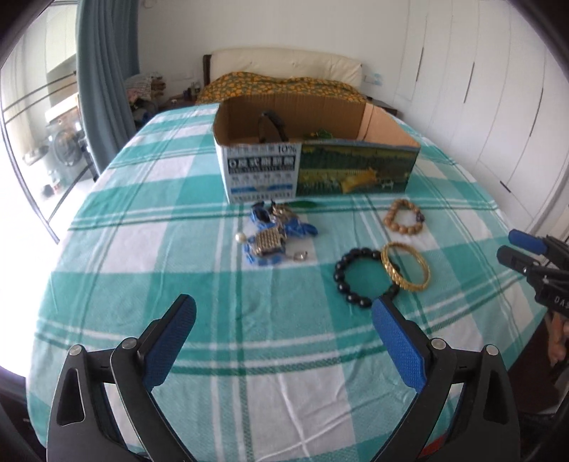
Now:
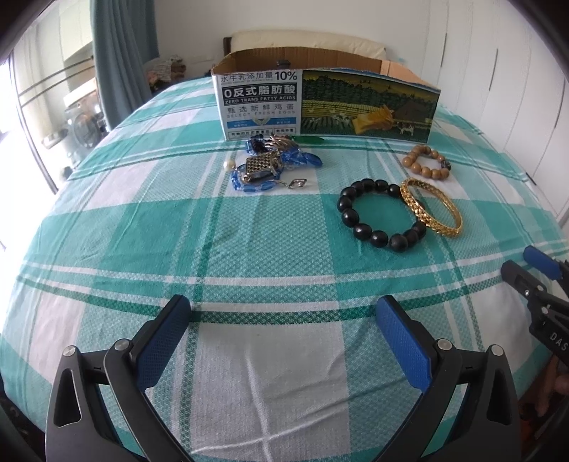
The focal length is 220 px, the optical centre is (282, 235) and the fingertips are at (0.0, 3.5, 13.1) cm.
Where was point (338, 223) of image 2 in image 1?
[334, 290]
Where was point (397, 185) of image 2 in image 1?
[378, 251]
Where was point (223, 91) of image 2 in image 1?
[228, 161]
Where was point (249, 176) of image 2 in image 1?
[260, 251]
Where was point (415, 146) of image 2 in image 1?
[394, 201]
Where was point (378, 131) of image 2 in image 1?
[363, 189]
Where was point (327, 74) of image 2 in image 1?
[323, 146]
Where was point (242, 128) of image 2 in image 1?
[244, 193]
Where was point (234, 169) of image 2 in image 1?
[245, 241]
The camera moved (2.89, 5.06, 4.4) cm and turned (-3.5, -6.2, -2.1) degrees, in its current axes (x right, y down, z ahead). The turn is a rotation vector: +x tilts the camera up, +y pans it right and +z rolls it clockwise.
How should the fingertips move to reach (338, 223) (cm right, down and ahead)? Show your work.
Match in image 1: (334, 290)
Lens distortion: small
With the camera's turn undone = (334, 290) rotated by (3.5, 6.2, 2.1) degrees = (357, 280)
Disparity in y = 280 - 223 = 57 px
Pixels from centre = 280 - 235 = 45 px
Depth = (focal length * move down - pixels from centre * move ahead) / disparity = (220 * 5.06 - 45 * 4.4) / 57 = (1113.2 - 198) / 57 = 915.2 / 57 = 16.1 cm
Right of the camera = (x - centre x) * depth / focal length = (338 - 282) * 16.1 / 220 = 4.1 cm
Down from the camera = (y - centre y) * depth / focal length = (223 - 235) * 16.1 / 220 = -0.9 cm
Offset = (right, down, depth) - fingertips = (4.1, -0.9, 16.1) - (0.0, 3.5, 13.1) = (4.1, -4.4, 3.0) cm
Would the fingertips close on that exact spot? no
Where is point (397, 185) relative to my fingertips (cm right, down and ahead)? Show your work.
Match in image 1: (378, 251)
Lens distortion: too large to triangulate
Estimated depth ~ 16.5 cm
Right of the camera ~ 9.7 cm
Down from the camera ~ -4.3 cm
Offset = (right, down, depth) - fingertips = (9.7, -4.3, 16.5) - (0.0, 3.5, 13.1) = (9.7, -7.8, 3.4) cm
Would the fingertips close on that exact spot? no
